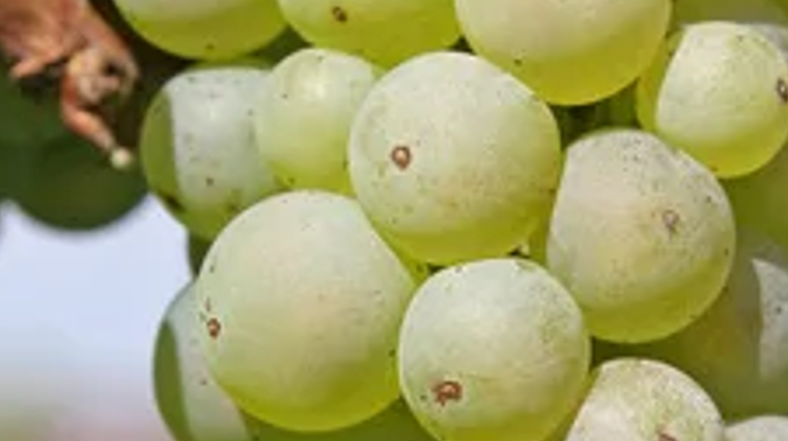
The scene depth at the green grape @ x=306, y=313 is 300 mm.
The photo places the spot at x=772, y=372 at a depth of 312 mm.
The z-distance from the camera to the spot at x=415, y=201 is 298 mm.
The estimated distance from the green grape @ x=306, y=313 to the spot at x=772, y=372 is 35 mm.
As far as I can tell, the spot at x=656, y=365 is 305 mm from the camera.
